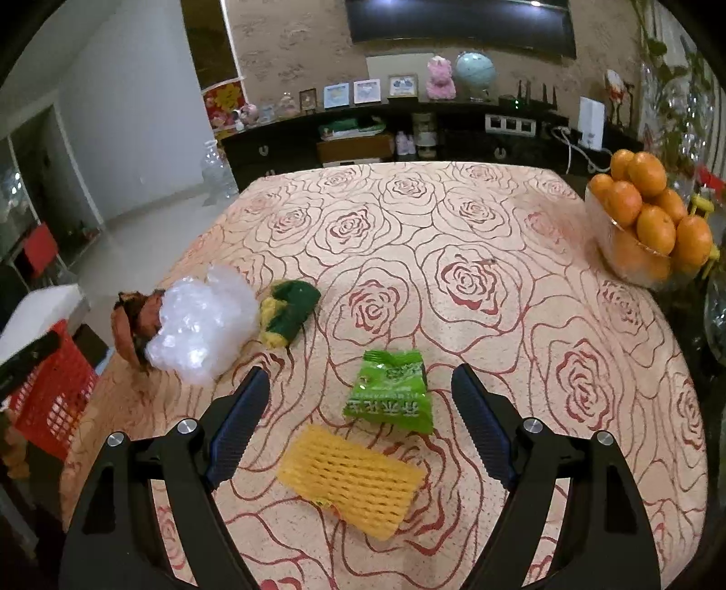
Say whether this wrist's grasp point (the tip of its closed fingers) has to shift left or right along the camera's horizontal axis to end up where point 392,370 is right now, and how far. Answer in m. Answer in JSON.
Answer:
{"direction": "right", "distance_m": 0.021}

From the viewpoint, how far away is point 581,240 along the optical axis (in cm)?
26.9

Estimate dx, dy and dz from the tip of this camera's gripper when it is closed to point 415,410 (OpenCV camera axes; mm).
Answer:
(30, 28, 20)

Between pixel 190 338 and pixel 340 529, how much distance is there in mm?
165

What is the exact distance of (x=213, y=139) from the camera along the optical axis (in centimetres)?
157.1

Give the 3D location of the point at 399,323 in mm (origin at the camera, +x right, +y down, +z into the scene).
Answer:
(31, 20, 227)

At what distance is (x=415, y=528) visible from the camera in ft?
0.39

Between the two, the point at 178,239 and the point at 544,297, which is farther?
the point at 178,239

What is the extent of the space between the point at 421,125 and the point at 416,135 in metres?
0.07

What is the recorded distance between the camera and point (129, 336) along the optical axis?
195mm

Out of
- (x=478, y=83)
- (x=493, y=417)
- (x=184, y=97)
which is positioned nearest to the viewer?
(x=493, y=417)

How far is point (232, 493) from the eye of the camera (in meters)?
0.14

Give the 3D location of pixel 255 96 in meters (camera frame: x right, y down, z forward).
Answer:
(-0.670, -1.286, 1.344)

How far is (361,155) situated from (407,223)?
1073 mm

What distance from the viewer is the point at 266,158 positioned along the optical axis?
123.6 cm

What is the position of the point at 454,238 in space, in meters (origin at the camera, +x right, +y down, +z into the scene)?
(0.107, -0.068, 0.300)

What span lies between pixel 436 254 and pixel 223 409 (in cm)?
25.3

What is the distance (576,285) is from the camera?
0.729 feet

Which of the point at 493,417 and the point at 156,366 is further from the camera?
the point at 156,366

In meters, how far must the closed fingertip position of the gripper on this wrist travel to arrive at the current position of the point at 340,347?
0.09

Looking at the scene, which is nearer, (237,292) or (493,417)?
(493,417)

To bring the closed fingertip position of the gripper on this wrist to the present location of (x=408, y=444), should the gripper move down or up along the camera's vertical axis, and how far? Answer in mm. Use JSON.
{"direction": "down", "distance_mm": 55}

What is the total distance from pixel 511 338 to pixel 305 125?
129.9cm

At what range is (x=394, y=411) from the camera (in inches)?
6.10

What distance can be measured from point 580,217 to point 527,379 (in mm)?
302

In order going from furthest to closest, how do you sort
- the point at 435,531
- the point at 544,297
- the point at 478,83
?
the point at 478,83 > the point at 544,297 > the point at 435,531

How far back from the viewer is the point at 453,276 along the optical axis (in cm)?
25.7
